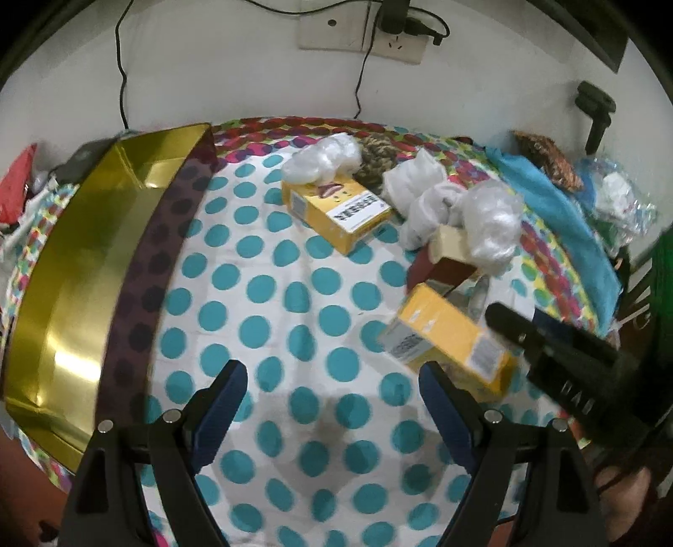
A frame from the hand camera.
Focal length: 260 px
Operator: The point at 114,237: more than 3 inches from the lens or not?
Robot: yes
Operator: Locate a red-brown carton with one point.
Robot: 442,264
